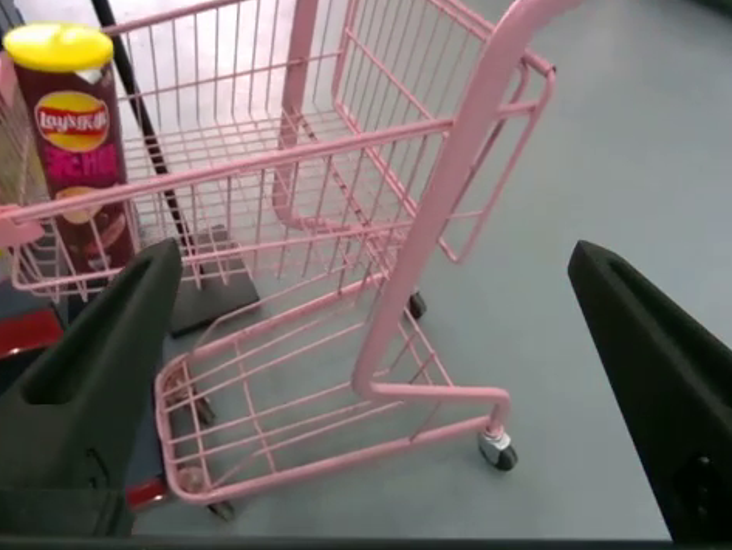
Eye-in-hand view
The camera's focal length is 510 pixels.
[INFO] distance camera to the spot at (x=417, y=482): 102 cm
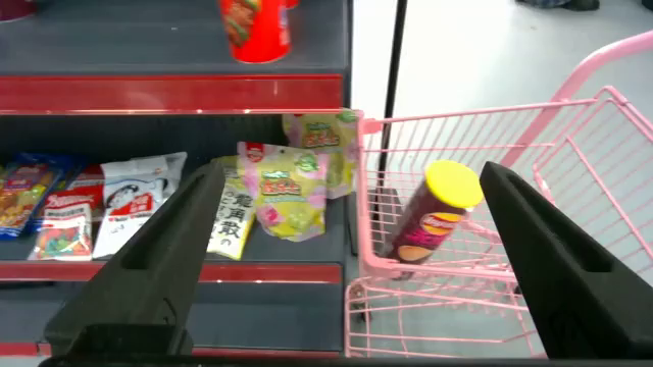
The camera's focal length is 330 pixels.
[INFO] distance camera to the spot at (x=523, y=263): 10 cm
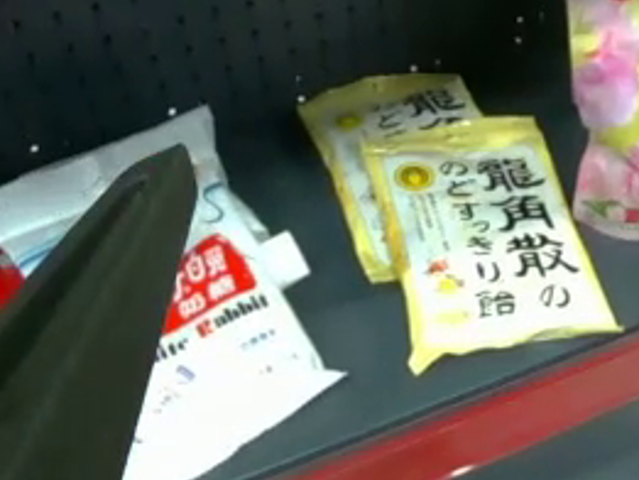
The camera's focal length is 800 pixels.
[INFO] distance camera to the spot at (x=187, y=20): 57 cm
